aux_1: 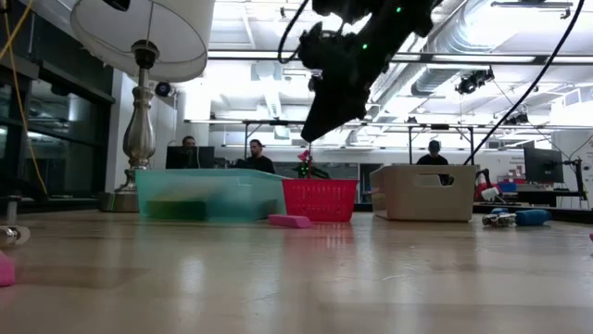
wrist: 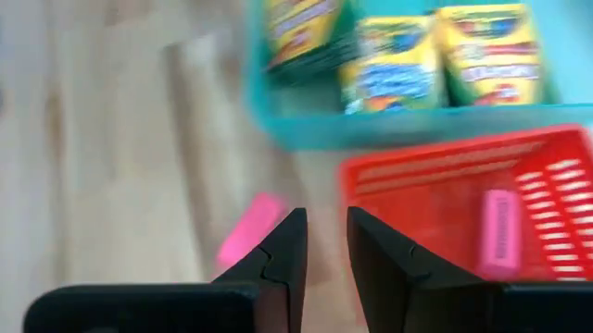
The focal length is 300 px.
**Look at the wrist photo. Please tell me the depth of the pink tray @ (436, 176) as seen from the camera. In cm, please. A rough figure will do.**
21 centimeters

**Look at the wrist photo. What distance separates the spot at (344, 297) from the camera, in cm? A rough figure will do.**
20 centimeters

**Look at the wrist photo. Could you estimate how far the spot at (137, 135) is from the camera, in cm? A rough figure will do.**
24 centimeters

